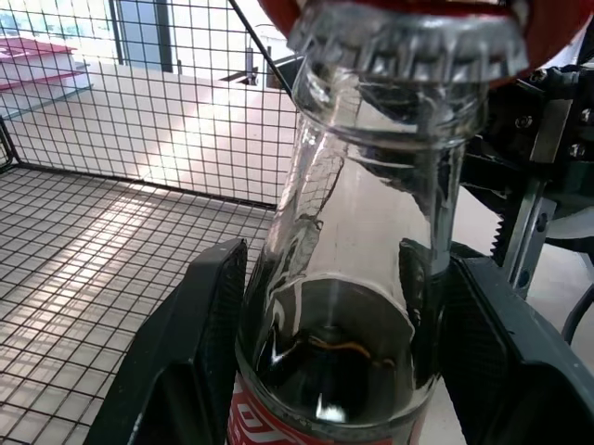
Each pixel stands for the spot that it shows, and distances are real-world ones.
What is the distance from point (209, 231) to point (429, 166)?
0.24 meters

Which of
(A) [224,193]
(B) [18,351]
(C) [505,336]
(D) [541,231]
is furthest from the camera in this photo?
(A) [224,193]

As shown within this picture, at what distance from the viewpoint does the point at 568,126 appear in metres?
0.11

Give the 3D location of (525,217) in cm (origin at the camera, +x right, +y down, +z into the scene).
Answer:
(7.8, -0.2, 12.4)

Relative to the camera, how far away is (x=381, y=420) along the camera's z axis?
0.241 feet

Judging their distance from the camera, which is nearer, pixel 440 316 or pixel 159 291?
pixel 440 316

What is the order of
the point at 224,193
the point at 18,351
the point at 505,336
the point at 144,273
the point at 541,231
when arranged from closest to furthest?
the point at 505,336
the point at 541,231
the point at 18,351
the point at 144,273
the point at 224,193

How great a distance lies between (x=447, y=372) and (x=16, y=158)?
1.359 feet

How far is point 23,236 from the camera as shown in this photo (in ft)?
0.89

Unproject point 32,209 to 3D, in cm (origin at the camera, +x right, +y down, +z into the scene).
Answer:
(-21.9, -1.2, 30.1)

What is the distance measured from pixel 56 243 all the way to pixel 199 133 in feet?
0.69

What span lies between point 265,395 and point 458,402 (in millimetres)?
39

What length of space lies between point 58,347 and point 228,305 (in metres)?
0.17

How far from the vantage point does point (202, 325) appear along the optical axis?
2.52 inches

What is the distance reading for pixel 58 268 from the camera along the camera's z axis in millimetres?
245

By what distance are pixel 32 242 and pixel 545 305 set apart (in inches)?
14.20

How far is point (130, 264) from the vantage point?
0.830 feet

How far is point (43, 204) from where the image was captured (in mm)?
307

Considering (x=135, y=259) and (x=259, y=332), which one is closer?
(x=259, y=332)

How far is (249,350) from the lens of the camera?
7.6 cm

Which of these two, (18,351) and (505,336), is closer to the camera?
(505,336)

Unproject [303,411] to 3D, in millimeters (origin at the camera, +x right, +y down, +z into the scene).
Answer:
(1, 37, 72)

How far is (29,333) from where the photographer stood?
0.20 m
